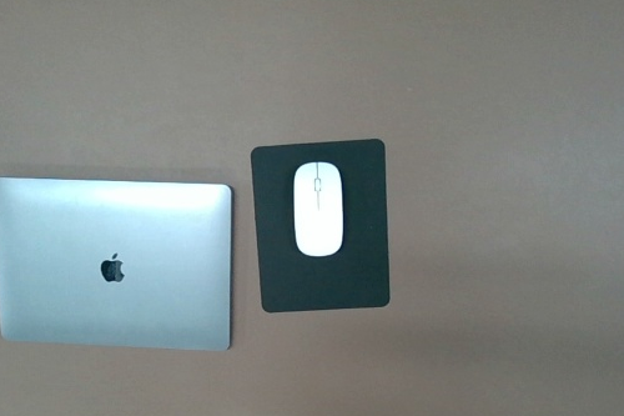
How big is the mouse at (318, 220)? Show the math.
Real size ≈ 11.4 cm
Endpoints: (318, 161), (318, 256)
Size in pixels = 256 − 161 = 95 px
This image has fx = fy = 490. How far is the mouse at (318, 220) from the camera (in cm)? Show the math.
Distance = focal length × real size / size in pixels = 490 × 11.4 / 95 = 58.8 cm
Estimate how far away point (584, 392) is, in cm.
63.3
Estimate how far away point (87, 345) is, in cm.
63.9
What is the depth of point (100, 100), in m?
0.59
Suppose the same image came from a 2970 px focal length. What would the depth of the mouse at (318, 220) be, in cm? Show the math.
Distance = focal length × real size / size in pixels = 2970 × 11.4 / 95 = 356.4 cm
